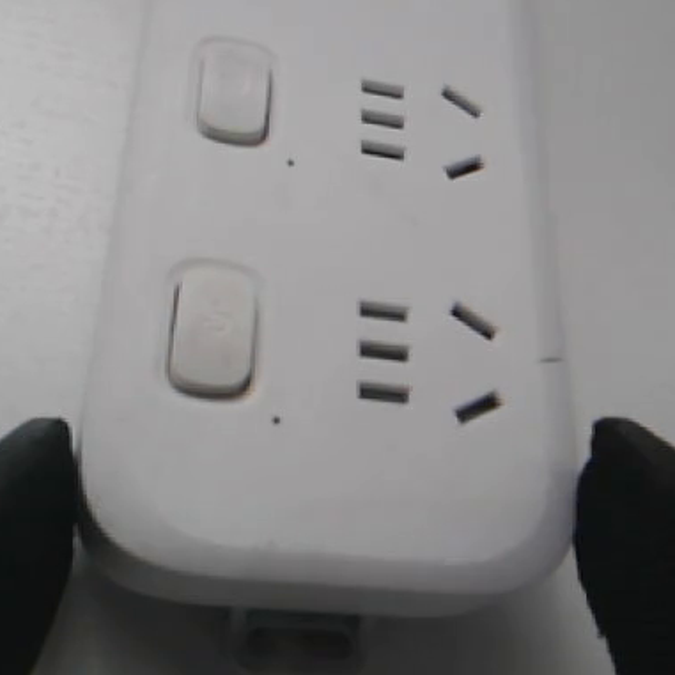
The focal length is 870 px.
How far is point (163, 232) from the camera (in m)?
0.129
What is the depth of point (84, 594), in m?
0.133
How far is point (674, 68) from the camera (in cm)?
22.0
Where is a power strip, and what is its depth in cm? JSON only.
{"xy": [328, 486], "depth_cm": 11.6}
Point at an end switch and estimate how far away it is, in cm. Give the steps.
Position in the image: (213, 330)
Edge pixels: (207, 396), (220, 264)
Size in the image = sqrt((220 - 207)^2 + (396 - 264)^2) = 133 px
True size: about 2.0 cm
Depth = focal length * true size / size in the image = 870 * 2.0 / 133 = 13.1 cm
